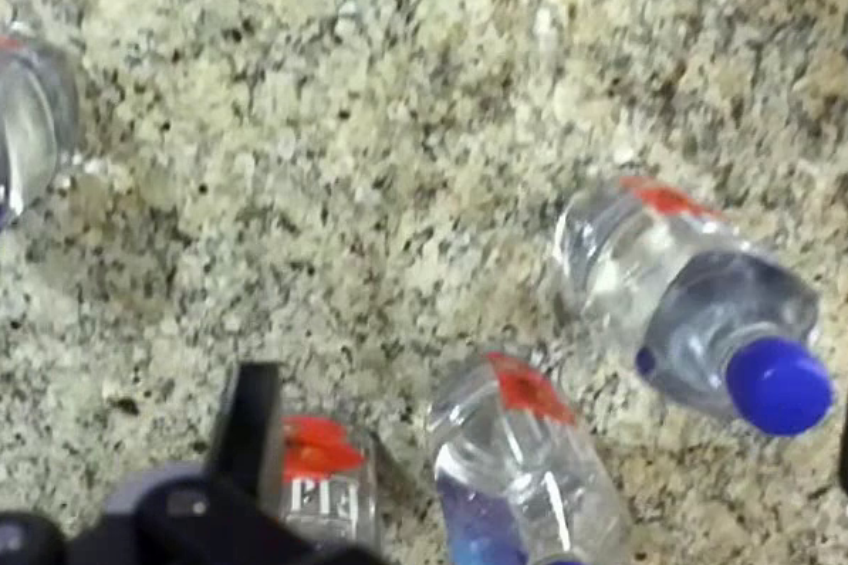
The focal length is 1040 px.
Is a leftward sweep from the image centre the one that risks meeting the blue cap near x=779, y=388? Format: JSON
Answer:
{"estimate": "no"}
With a gradient filter shading the upper part of the frame, which of the partly hidden bottle near x=330, y=500 or the blue cap near x=779, y=388 receives heavier shading? Format: JSON
Answer:
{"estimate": "the blue cap"}
Once the picture is given a quarter turn to the left, is the partly hidden bottle near x=330, y=500 positioned higher or lower than the blue cap near x=779, y=388? Format: JSON
Answer:
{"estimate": "lower"}
